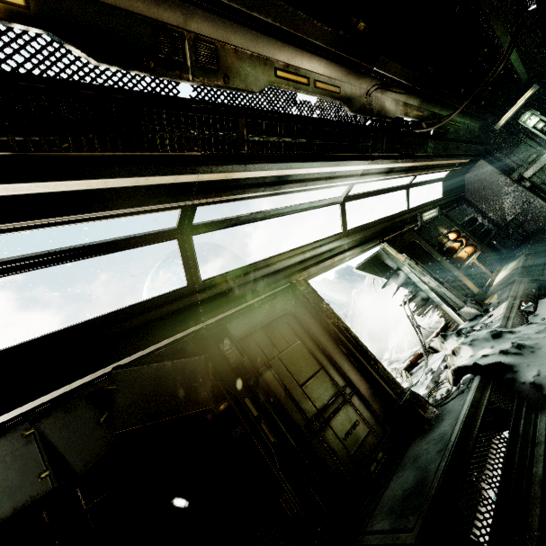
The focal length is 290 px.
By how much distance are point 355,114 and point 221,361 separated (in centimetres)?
430

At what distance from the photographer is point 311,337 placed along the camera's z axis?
14.5 feet

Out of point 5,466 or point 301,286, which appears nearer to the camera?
point 5,466

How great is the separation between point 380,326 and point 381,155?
55.8 ft

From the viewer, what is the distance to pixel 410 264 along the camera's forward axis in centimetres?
692

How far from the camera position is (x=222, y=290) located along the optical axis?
3.90 meters

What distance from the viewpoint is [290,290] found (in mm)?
4856

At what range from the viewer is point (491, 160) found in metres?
12.2

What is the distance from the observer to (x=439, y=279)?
6911mm

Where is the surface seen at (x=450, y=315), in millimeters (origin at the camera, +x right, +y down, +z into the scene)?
(4183, 1004, 6748)

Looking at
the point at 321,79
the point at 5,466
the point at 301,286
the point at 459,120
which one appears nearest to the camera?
the point at 5,466

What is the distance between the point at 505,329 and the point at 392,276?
3053 millimetres

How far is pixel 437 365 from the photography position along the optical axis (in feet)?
18.7

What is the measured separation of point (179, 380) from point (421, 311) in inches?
237

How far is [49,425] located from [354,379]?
3560 mm

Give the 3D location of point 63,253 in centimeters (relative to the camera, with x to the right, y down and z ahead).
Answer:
(-188, -18, 261)

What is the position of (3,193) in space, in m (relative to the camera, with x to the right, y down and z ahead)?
(-1.81, -0.53, 1.95)

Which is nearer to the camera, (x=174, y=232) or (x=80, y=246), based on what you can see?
(x=80, y=246)

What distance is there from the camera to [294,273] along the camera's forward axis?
4941mm

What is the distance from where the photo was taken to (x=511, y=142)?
1164 centimetres

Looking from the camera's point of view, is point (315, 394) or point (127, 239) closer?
point (127, 239)

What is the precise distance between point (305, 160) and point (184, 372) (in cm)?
310

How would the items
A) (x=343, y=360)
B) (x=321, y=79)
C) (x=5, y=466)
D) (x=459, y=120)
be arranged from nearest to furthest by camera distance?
(x=5, y=466) < (x=321, y=79) < (x=343, y=360) < (x=459, y=120)
